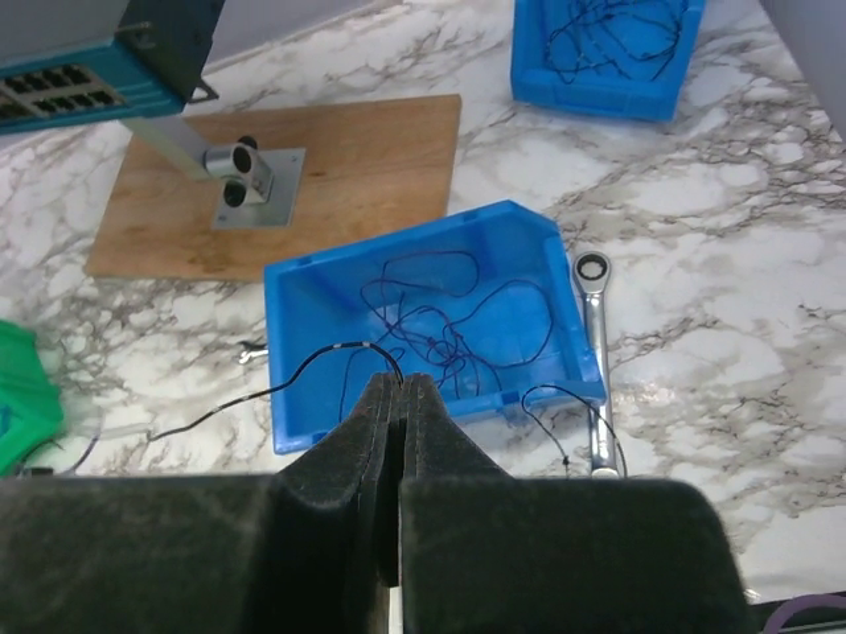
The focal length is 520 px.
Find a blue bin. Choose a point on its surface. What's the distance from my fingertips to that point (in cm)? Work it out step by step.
Where the fingertips would meet: at (405, 388), depth: about 14.9 cm
Blue bin: at (610, 58), depth: about 52.6 cm
Forward = object depth - fingertip depth = 52.6 - 14.9 = 37.7 cm
Right of the fingertips: about 19.4 cm
Down from the fingertips: about -28.7 cm
Straight-line distance = sqrt(forward^2 + right^2 + down^2) = sqrt(37.7^2 + 19.4^2 + (-28.7)^2) = 51.2 cm
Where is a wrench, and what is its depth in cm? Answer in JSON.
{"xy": [591, 270], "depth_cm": 46.8}
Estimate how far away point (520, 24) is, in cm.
46.2
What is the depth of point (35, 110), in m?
0.272
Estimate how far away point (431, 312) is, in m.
0.488
